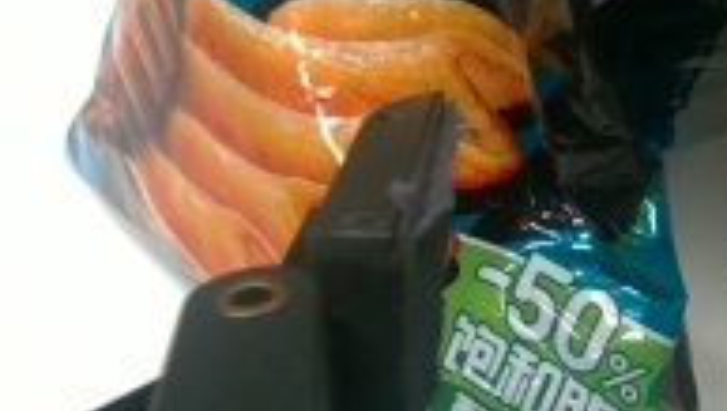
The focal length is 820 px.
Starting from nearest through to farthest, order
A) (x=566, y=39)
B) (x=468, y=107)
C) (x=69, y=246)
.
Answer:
1. (x=566, y=39)
2. (x=468, y=107)
3. (x=69, y=246)

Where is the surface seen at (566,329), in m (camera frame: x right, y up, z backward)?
(0.029, -0.018, -0.115)

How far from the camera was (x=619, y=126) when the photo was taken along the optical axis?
0.094 m

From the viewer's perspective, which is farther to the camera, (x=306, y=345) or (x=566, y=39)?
(x=566, y=39)

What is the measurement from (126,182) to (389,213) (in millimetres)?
101

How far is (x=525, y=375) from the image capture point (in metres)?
0.120

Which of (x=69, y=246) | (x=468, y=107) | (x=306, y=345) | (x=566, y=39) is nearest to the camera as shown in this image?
(x=306, y=345)

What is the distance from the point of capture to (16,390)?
21.5 cm

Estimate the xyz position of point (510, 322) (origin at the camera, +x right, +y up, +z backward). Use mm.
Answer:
(22, -17, -121)

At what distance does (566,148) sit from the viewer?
4.14 inches

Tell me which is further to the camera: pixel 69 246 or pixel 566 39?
pixel 69 246

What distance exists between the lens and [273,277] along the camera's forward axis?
0.246 feet

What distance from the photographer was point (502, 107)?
113 millimetres

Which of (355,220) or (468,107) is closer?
(355,220)

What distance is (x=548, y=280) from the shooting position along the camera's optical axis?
11.7 cm

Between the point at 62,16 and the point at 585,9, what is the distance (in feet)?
0.683

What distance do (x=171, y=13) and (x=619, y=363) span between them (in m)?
0.087

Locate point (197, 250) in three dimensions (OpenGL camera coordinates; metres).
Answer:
(-0.027, -0.007, -0.150)

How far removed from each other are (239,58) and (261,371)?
0.069 m

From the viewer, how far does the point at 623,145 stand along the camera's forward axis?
3.58 inches

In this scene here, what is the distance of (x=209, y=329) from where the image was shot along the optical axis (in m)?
0.070

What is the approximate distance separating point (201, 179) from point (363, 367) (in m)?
0.073
